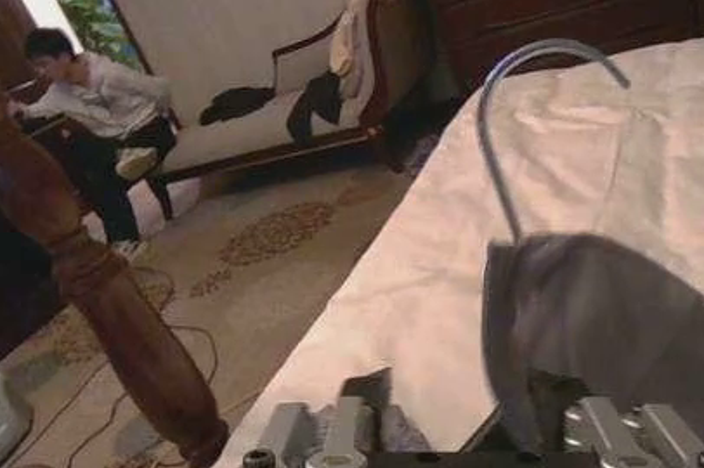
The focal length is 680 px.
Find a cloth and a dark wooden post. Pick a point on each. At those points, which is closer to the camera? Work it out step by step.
Cloth: pixel (122, 97), depth ≈ 363.3 cm
Dark wooden post: pixel (30, 188), depth ≈ 80.9 cm
Comparison: 80.9 < 363.3
Answer: dark wooden post
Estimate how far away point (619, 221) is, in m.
0.945
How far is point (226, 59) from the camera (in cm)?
421.8
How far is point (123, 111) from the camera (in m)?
3.683
